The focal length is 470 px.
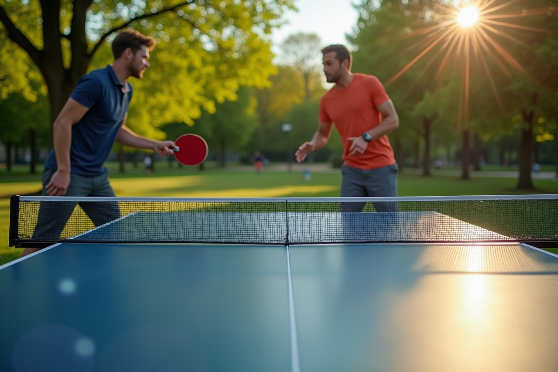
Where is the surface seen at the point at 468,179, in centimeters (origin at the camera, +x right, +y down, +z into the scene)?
(934, -33, 2305)

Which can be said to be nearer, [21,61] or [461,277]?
[461,277]

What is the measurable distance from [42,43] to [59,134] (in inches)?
535

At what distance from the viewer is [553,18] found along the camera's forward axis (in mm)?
13945

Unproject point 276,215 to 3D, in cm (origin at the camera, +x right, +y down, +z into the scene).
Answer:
(-3, 31, 505)

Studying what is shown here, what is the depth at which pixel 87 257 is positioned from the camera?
2906 millimetres

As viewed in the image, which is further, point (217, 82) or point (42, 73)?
point (217, 82)

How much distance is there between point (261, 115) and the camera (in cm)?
5944

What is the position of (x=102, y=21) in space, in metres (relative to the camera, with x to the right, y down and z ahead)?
(-5.31, -4.98, 14.12)

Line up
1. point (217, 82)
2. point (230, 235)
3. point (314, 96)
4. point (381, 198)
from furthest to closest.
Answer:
point (314, 96) > point (217, 82) > point (230, 235) > point (381, 198)

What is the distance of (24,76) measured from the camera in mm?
16734

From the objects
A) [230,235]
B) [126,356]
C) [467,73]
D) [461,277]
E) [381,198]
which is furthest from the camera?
[467,73]

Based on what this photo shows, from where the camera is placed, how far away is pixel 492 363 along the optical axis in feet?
4.61

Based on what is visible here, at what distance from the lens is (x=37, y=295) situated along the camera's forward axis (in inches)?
83.4

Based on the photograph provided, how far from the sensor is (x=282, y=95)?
54.9 meters

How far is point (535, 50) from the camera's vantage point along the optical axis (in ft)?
45.2

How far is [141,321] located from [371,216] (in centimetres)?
300

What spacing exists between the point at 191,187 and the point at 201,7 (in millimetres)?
7656

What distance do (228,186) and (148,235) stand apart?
15.0m

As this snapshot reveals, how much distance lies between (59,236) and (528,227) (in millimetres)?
6458

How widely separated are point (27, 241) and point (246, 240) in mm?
1563

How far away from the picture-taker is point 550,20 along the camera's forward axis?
1420 centimetres
